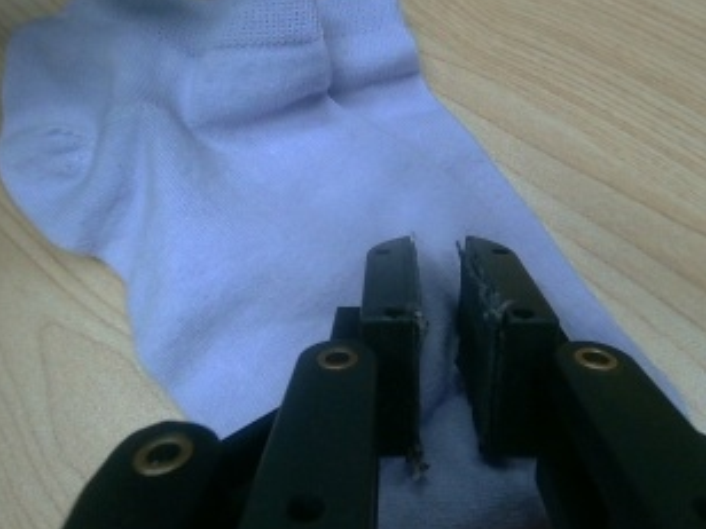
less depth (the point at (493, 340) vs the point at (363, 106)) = point at (493, 340)
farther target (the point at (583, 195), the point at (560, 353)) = point at (583, 195)
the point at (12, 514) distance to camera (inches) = 4
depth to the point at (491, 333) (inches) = 3
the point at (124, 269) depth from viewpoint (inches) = 5
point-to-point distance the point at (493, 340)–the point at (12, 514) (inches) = 4
